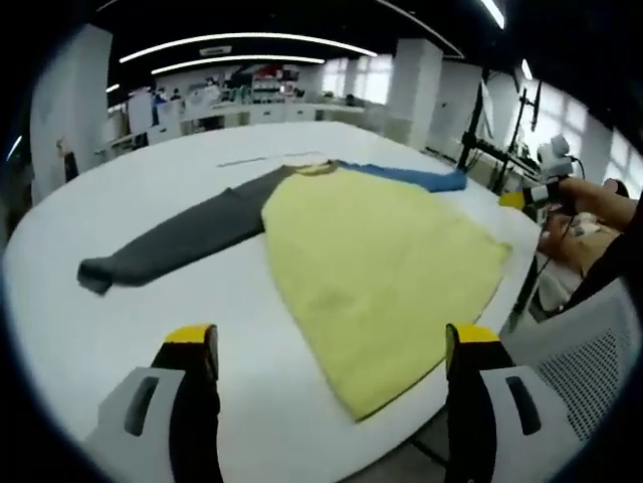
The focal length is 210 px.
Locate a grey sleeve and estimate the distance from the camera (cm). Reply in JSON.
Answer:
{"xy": [180, 242], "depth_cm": 22.8}

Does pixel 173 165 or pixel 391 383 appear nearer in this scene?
pixel 391 383

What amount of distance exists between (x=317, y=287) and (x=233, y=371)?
4.49 inches

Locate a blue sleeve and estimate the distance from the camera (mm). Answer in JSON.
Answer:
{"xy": [412, 176], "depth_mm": 496}

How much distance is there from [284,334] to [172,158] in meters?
0.656

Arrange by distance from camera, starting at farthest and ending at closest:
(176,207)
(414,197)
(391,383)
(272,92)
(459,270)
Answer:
(272,92)
(414,197)
(176,207)
(459,270)
(391,383)

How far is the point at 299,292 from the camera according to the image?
0.200m

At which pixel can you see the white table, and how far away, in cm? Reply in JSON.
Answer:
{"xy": [151, 191], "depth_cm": 33.1}

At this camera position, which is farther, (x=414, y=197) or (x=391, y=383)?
(x=414, y=197)

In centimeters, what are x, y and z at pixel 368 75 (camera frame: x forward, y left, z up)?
(432.4, -97.7, 412.6)

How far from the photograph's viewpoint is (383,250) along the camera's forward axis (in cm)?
26.1

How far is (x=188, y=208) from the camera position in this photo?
0.291 meters

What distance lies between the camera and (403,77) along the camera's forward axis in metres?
3.373

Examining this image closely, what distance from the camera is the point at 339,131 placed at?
896mm

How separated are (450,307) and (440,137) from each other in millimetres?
5174

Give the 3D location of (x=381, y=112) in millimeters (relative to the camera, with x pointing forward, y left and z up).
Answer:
(2138, -592, 1437)

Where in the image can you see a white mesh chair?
[593, 371]

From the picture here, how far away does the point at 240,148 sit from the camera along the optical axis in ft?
1.867

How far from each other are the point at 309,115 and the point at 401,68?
291.9 cm

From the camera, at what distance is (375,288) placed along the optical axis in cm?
21.1

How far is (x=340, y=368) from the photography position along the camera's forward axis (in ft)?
0.469
